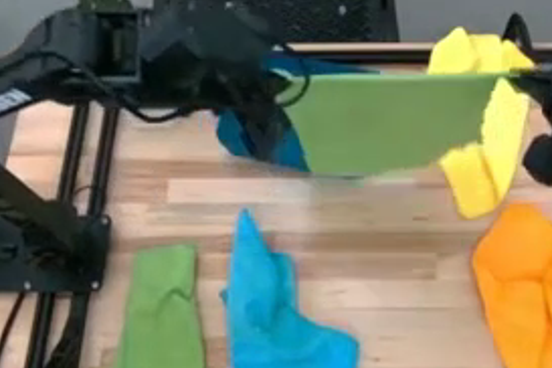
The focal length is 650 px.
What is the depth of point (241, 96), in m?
0.669
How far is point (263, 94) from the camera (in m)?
0.677
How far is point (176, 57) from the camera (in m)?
0.547
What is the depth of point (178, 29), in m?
0.533
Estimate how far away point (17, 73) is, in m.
0.557
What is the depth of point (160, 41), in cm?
54.5
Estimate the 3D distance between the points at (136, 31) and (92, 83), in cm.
6.2
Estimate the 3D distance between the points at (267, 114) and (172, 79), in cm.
10.7
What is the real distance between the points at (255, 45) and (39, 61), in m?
0.191
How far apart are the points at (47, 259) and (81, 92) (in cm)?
47.6
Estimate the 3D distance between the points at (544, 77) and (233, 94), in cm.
32.8
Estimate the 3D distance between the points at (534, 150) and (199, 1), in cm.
34.7
